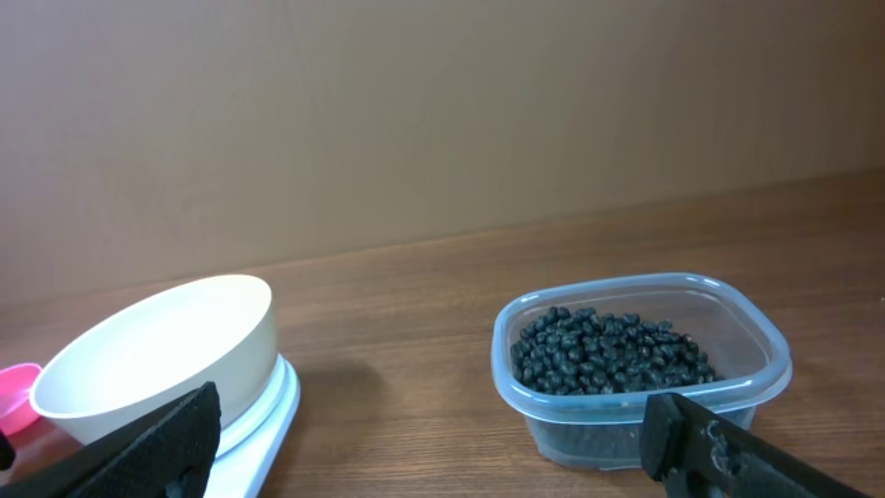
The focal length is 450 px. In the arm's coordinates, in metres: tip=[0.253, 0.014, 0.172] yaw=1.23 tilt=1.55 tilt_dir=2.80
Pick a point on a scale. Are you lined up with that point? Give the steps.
Scale: pixel (250, 441)
Where the gripper would land if it went straight down: below the picture
Gap right in the picture ≈ -0.173 m
Gap up in the picture ≈ 0.157 m
Picture right, in the arm's axes = (cos(yaw), sin(yaw)) = (cos(1.23), sin(1.23)) = (0.334, 0.942)
Picture up, in the arm's axes = (-sin(yaw), cos(yaw)) = (-0.942, 0.334)
Move = gap right * picture right + gap up * picture up = -0.173 * (0.334, 0.942) + 0.157 * (-0.942, 0.334) = (-0.206, -0.111) m
Target = tip + move = (0.253, 0.014) + (-0.206, -0.111) = (0.047, -0.097) m
Distance to move = sqrt((-0.206)^2 + (-0.111)^2) = 0.234 m
Lined up (within 0.02 m)? 0.234 >= 0.02, so no
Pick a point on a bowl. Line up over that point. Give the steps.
Bowl: pixel (191, 336)
Where the gripper would land if it went straight down: below the picture
Gap right in the picture ≈ -0.257 m
Gap up in the picture ≈ 0.258 m
Picture right, in the arm's axes = (cos(yaw), sin(yaw)) = (cos(1.23), sin(1.23)) = (0.334, 0.942)
Picture up, in the arm's axes = (-sin(yaw), cos(yaw)) = (-0.942, 0.334)
Move = gap right * picture right + gap up * picture up = -0.257 * (0.334, 0.942) + 0.258 * (-0.942, 0.334) = (-0.329, -0.156) m
Target = tip + move = (0.253, 0.014) + (-0.329, -0.156) = (-0.076, -0.142) m
Distance to move = sqrt((-0.329)^2 + (-0.156)^2) = 0.364 m
Lined up before the move (within 0.02 m)? 0.364 >= 0.02, so no
